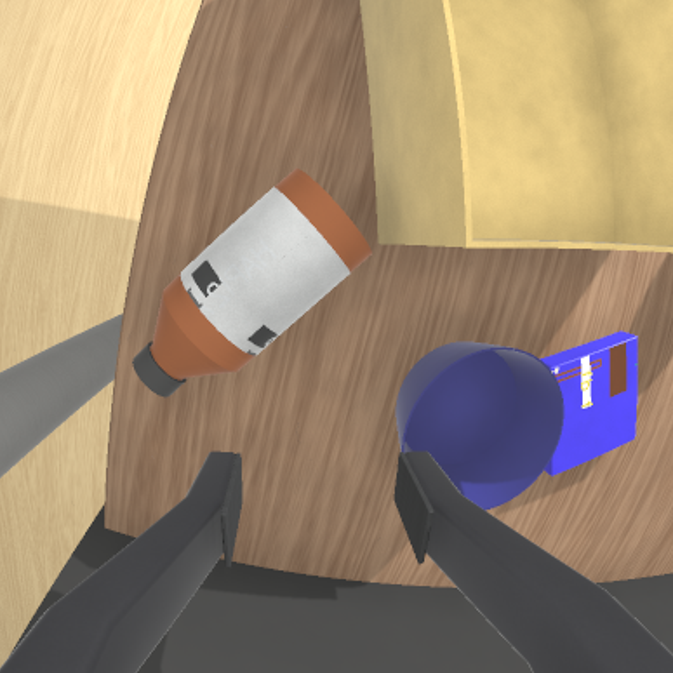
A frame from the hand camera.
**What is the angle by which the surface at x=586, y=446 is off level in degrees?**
0°

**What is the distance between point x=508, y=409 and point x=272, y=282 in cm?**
19.0cm

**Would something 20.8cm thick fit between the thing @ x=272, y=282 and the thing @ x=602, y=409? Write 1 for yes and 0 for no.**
0

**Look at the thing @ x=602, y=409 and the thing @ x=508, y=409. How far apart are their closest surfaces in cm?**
1.4cm

